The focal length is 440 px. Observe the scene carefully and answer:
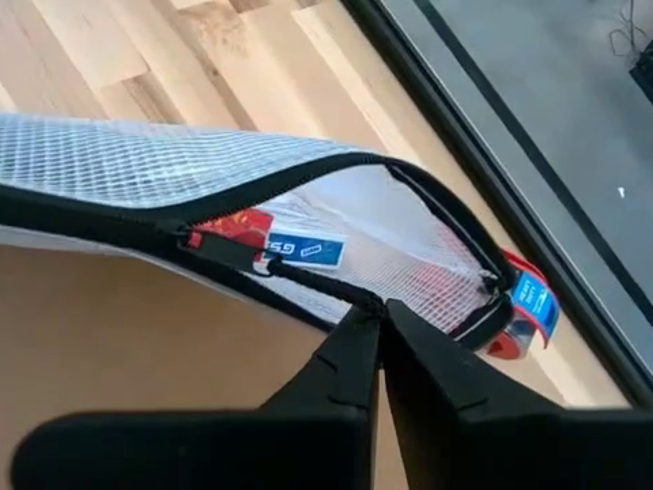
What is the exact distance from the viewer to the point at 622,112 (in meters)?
1.782

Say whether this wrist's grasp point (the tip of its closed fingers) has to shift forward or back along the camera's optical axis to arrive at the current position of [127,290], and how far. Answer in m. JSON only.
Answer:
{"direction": "forward", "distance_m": 0.161}

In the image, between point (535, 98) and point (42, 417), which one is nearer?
point (42, 417)

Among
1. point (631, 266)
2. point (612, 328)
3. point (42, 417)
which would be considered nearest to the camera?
point (42, 417)

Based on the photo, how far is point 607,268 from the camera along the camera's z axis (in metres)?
1.496

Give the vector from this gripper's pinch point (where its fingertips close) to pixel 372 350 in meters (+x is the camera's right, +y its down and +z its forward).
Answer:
(-0.006, 0.000, -0.033)

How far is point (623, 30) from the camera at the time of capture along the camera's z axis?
1961mm

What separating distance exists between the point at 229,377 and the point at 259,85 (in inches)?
8.55

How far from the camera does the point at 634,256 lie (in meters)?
1.557

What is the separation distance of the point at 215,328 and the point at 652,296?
5.786 feet

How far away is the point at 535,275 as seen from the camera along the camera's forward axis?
0.968 ft

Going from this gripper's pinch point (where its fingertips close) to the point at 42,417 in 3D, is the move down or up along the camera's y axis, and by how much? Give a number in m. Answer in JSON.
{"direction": "down", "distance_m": 0.074}

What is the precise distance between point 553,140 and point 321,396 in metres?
1.799

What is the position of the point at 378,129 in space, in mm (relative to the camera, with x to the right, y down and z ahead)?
(44, -96, 366)

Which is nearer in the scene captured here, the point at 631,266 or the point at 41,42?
the point at 41,42

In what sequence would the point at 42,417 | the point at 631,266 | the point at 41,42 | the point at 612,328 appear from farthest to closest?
the point at 631,266
the point at 612,328
the point at 41,42
the point at 42,417

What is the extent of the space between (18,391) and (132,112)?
0.184m

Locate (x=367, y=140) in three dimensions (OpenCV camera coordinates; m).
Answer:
(0.034, -0.085, 0.358)

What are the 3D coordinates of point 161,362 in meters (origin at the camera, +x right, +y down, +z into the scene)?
(-0.098, 0.070, 0.264)

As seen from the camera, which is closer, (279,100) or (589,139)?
(279,100)

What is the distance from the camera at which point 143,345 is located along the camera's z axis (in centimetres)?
26.4

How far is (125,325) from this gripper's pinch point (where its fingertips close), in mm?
206

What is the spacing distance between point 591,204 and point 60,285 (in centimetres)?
172.7

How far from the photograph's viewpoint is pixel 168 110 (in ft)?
1.021

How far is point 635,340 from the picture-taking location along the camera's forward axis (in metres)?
1.442

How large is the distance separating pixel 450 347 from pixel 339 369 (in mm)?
21

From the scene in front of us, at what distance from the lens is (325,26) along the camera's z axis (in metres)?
0.382
